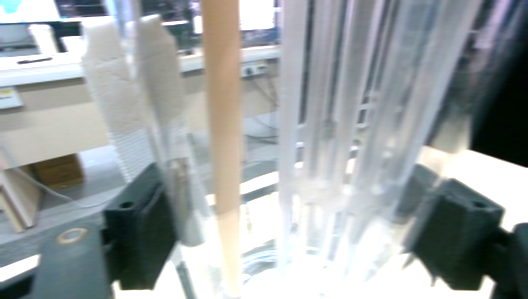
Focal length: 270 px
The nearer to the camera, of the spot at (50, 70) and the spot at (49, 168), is the spot at (50, 70).
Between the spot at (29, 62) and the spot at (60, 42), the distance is 0.43 metres.
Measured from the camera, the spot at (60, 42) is 1.53 metres away.
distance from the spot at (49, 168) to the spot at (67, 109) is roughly 0.50 metres
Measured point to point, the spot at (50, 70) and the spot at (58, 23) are 0.80 metres apart.
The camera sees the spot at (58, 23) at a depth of 1.67 metres.
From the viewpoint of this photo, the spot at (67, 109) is 1.23 metres away.
